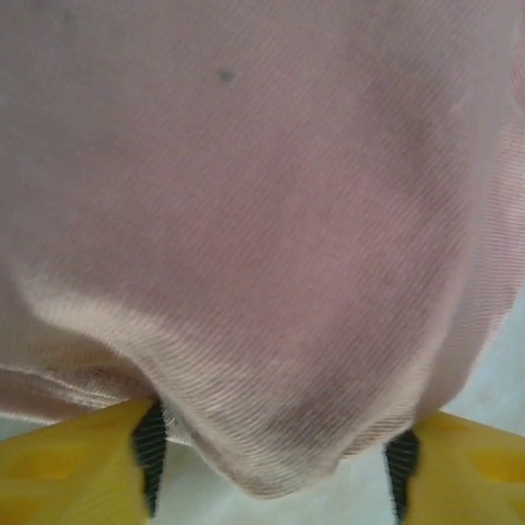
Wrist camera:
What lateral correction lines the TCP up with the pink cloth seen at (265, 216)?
0.2 cm to the left
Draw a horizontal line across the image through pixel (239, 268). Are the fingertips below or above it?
below
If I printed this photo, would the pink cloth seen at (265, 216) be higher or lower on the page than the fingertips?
higher
